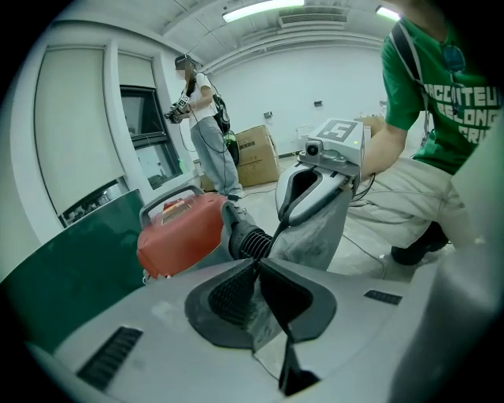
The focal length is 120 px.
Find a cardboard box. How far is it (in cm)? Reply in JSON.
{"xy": [258, 153], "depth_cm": 128.7}
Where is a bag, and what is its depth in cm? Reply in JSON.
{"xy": [319, 227], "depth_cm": 12.7}
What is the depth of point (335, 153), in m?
0.16
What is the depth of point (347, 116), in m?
1.89
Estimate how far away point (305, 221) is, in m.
0.14
